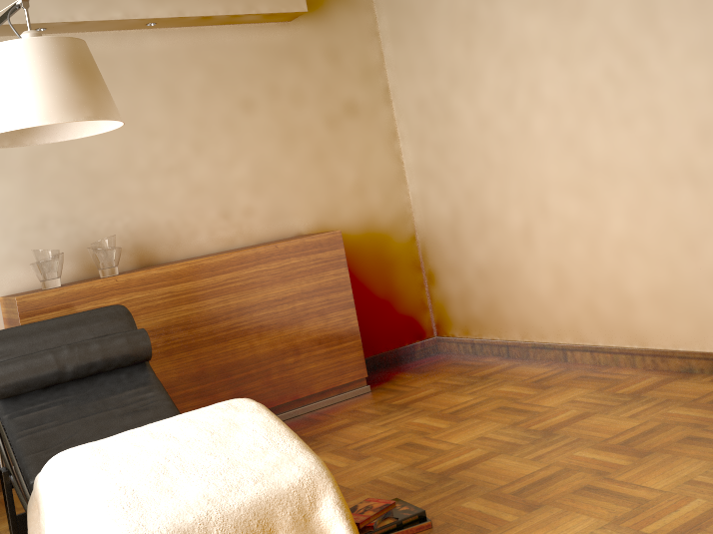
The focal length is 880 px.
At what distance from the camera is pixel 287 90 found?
518 centimetres

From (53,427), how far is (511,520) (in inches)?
63.7

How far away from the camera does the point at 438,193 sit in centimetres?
533

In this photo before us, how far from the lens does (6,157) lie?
14.4ft

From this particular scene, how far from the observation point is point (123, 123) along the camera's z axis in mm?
2758

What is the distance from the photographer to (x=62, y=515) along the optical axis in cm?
237

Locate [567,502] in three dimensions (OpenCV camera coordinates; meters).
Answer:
(0.66, 0.73, 2.80)

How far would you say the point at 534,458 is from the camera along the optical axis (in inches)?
129

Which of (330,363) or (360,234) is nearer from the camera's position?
(330,363)

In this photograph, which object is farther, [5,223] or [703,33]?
[5,223]

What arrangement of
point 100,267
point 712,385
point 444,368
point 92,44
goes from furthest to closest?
point 444,368, point 92,44, point 100,267, point 712,385

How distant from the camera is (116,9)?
444 cm

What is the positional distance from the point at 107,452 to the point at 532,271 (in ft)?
9.32

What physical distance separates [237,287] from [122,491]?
7.42ft

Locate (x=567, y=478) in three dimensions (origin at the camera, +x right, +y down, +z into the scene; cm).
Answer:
(71, 70, 300)

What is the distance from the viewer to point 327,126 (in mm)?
5308

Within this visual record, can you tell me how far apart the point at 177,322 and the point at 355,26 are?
7.34 feet

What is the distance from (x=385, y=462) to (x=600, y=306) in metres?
1.47

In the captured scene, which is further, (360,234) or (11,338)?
(360,234)

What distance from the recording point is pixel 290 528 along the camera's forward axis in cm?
230

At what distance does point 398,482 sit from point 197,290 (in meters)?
1.59

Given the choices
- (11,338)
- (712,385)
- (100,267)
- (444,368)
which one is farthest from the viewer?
(444,368)

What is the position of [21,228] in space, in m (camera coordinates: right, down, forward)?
(-1.64, -0.20, 4.43)
